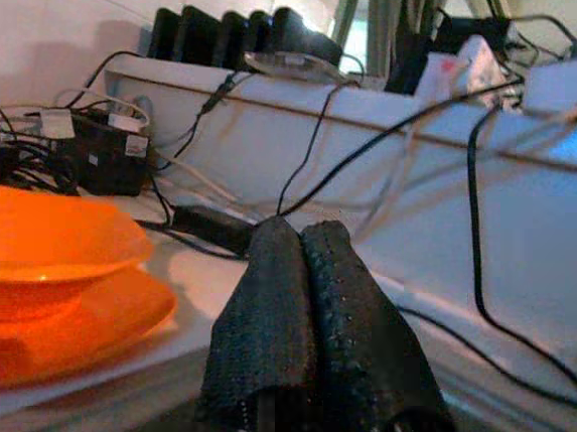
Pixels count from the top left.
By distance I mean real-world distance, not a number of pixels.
The direct distance between point column 16, row 150 and point column 120, row 225 works out to 27.2 cm.
In camera coordinates, point column 16, row 150 has a depth of 50.1 cm.
The camera sees point column 259, row 203 at a depth of 56.4 cm.
